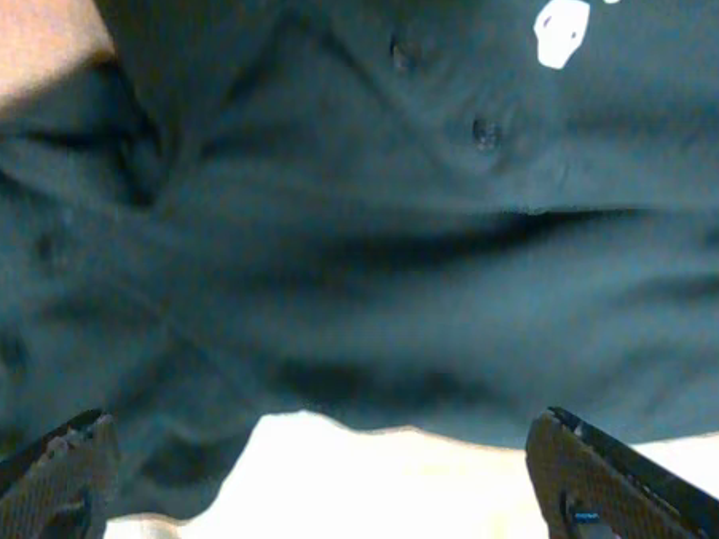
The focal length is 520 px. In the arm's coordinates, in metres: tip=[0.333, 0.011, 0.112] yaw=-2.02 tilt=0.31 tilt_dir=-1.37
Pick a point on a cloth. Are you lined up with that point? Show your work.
Cloth: pixel (373, 212)
Going straight down, the gripper lands at: (248, 258)
Gap right in the image ≈ 0.051 m
Gap up in the image ≈ 0.016 m
Image right, in the arm's axes = (cos(yaw), sin(yaw)) = (cos(-2.02), sin(-2.02)) = (-0.434, -0.901)
Image up, in the arm's axes = (-sin(yaw), cos(yaw)) = (0.901, -0.434)
Move = gap right * image right + gap up * image up = 0.051 * (-0.434, -0.901) + 0.016 * (0.901, -0.434) = (-0.008, -0.053) m
Goal = tip + move = (0.333, 0.011) + (-0.008, -0.053) = (0.325, -0.042) m
Distance to move = sqrt((-0.008)^2 + (-0.053)^2) = 0.054 m
Lined up (within 0.02 m)? 0.054 >= 0.02, so no
